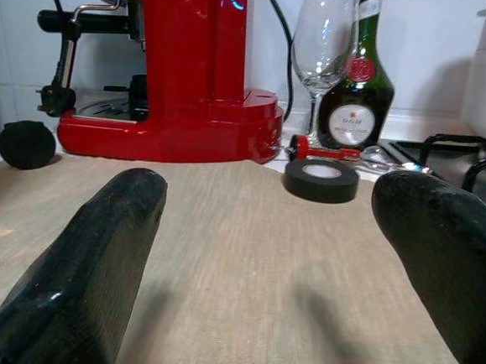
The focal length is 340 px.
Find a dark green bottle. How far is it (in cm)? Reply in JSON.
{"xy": [358, 86], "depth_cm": 40.8}
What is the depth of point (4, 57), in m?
0.593
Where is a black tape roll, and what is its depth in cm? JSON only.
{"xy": [321, 179], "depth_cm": 29.2}
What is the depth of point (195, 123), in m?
0.349
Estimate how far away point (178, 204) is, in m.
0.264
